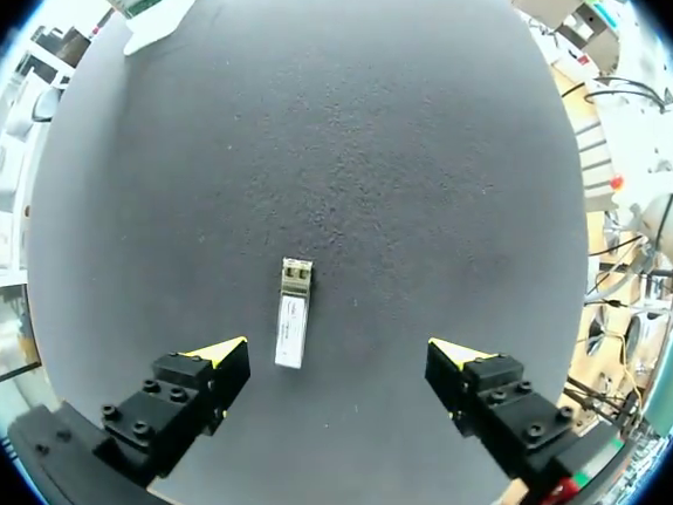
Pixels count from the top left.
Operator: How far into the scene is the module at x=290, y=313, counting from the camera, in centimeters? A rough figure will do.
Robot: 12
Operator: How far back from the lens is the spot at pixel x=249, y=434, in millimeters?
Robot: 121
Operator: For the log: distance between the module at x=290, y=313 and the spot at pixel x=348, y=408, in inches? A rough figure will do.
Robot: 3
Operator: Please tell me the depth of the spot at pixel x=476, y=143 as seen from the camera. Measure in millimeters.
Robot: 123
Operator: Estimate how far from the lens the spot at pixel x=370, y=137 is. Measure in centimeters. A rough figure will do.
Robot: 12
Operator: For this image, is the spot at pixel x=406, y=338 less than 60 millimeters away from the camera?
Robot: no
